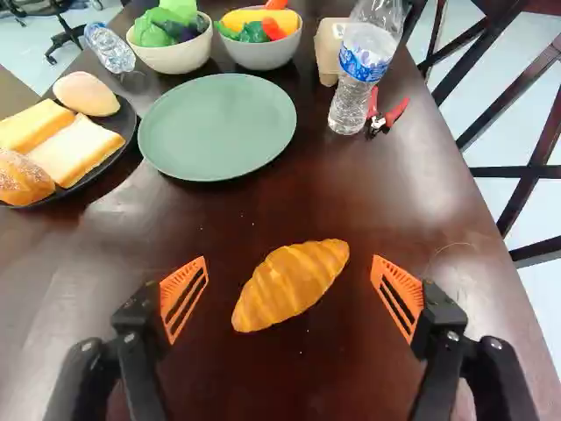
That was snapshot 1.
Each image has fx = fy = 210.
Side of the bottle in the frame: right.
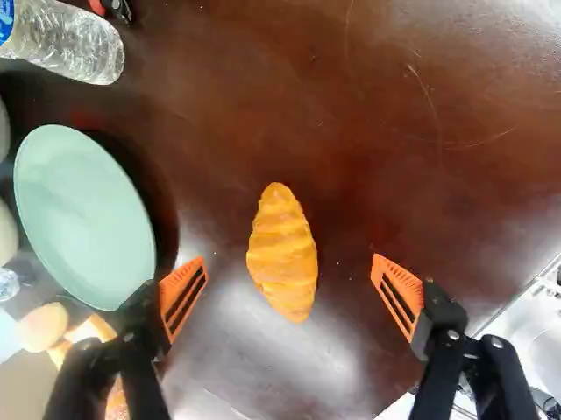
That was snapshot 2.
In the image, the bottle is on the left.
